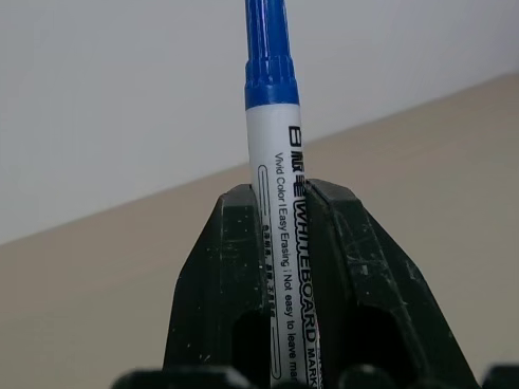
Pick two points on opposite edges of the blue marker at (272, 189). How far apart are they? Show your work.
Physical span ≈ 1.1 cm
Endpoints: (254, 191), (304, 187)
Apparent span = sqrt((304 - 254)^2 + (191 - 187)^2) = 50 px
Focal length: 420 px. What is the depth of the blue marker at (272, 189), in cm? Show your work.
Depth = focal length * physical span / apparent span = 420 * 1.1 / 50 = 9.2 cm
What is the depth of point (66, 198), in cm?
53.7
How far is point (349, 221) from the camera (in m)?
0.074
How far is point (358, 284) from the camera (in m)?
0.062
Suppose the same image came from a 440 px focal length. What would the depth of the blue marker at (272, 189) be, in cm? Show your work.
Depth = focal length * physical span / apparent span = 440 * 1.1 / 50 = 9.7 cm
